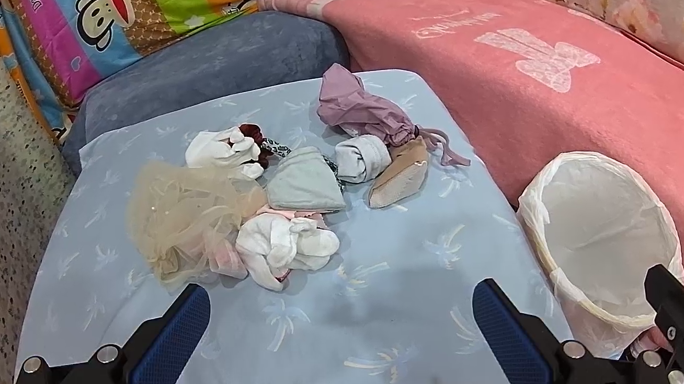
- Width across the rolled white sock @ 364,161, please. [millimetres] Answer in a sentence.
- A gripper closing on the rolled white sock @ 364,161 needs an opening of about 62 millimetres.
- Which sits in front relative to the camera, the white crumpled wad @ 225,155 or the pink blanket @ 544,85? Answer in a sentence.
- Between the white crumpled wad @ 225,155 and the pink blanket @ 544,85, the lens is nearest to the white crumpled wad.
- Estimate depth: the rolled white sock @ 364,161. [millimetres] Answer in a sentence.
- From where the picture was taken, the rolled white sock @ 364,161 is about 348 millimetres away.
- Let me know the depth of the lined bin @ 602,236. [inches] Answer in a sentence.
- The camera sees the lined bin @ 602,236 at a depth of 15.3 inches.
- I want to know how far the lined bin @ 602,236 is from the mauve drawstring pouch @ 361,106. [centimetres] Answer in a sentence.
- As the crow flies, the lined bin @ 602,236 to the mauve drawstring pouch @ 361,106 is 43.1 centimetres.
